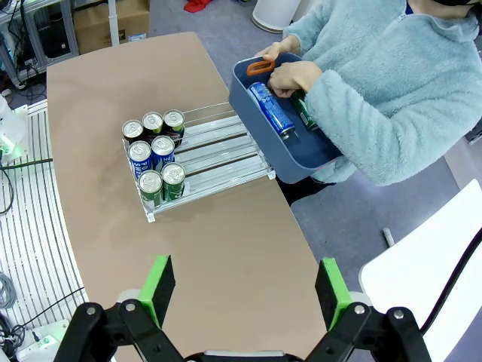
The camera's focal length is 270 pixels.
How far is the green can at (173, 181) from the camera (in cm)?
59.1
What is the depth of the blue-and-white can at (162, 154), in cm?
61.7
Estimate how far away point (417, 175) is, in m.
2.245
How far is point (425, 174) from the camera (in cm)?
228.3
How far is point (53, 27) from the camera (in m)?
1.496
